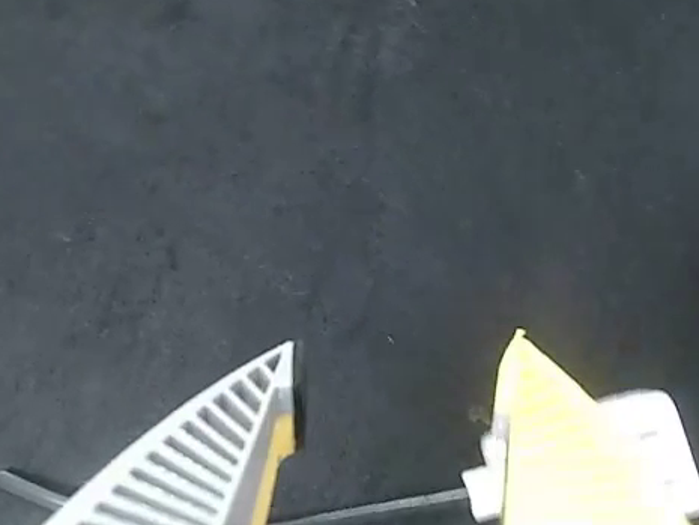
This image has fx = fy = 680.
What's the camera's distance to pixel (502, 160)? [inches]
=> 8.2 inches or so.
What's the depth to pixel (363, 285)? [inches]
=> The depth is 7.9 inches.
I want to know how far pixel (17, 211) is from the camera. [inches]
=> I'd estimate 7.9 inches.
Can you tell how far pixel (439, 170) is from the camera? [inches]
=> That's 8.1 inches.
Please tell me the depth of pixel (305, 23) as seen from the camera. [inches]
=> Close to 8.4 inches.
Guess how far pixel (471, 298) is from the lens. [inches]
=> 7.9 inches, roughly.
